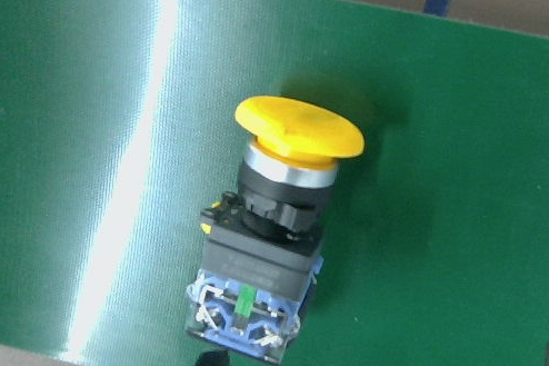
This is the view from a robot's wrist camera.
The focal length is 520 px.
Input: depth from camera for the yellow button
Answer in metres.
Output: 0.149 m
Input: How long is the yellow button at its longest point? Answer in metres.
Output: 0.039 m
